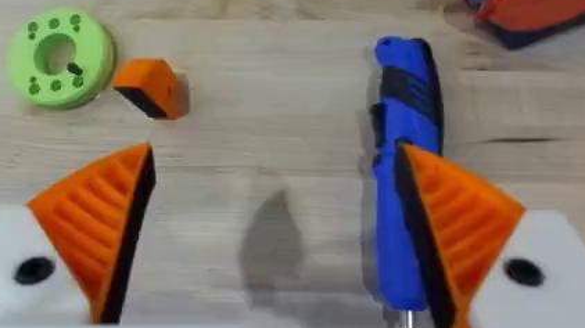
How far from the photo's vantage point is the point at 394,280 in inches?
14.10

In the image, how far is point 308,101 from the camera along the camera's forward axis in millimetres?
423

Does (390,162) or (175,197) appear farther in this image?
(175,197)

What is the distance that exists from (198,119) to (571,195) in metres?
0.302

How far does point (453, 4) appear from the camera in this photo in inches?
16.95

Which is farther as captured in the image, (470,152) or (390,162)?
(470,152)

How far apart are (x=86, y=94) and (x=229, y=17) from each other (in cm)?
13.9

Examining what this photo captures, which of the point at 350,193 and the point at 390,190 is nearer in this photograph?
the point at 390,190

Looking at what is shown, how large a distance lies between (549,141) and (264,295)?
0.840 ft

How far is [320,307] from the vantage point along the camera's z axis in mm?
396

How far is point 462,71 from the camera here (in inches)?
16.59

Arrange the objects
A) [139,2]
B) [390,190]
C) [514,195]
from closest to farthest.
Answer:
[390,190], [514,195], [139,2]

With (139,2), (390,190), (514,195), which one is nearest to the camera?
(390,190)

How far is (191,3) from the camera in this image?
0.441 metres

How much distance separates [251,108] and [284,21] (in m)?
0.083

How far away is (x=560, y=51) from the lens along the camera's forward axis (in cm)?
42.0

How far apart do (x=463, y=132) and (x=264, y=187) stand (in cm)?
16.7

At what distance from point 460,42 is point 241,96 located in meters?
0.189

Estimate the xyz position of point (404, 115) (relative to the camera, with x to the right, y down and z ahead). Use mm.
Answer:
(83, -37, 379)

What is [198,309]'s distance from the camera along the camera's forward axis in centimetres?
39.9

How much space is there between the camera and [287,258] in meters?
0.403

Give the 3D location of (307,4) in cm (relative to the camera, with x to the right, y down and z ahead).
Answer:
(1.3, -14.0, 43.6)

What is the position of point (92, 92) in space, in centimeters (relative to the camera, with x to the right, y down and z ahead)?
(-17.0, -6.1, 41.9)
